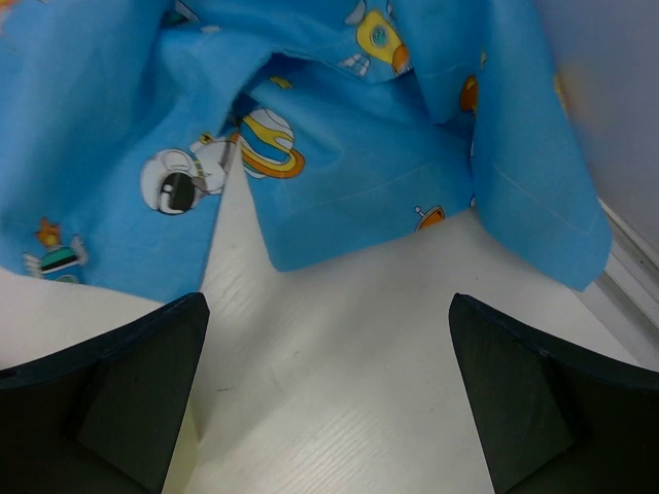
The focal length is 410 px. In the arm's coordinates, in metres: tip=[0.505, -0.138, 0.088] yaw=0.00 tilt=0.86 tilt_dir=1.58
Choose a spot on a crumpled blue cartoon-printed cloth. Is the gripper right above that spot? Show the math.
Crumpled blue cartoon-printed cloth: at (360, 165)
Spot straight below the gripper: (329, 284)
Error right in the picture ≈ 0.017 m
Error up in the picture ≈ 0.061 m
Picture right, in the arm's axes = (cos(yaw), sin(yaw)) = (cos(0.00), sin(0.00)) = (1.000, 0.000)
Picture up, in the arm's axes = (-sin(yaw), cos(yaw)) = (0.000, 1.000)
Move = error right * picture right + error up * picture up = 0.017 * (1.000, 0.000) + 0.061 * (0.000, 1.000) = (0.017, 0.061) m
Goal = tip + move = (0.505, -0.138) + (0.017, 0.061) = (0.522, -0.077) m
Length of the move = sqrt(0.017^2 + 0.061^2) = 0.063 m
Lined up (within 0.02 m)? 0.063 >= 0.02, so no
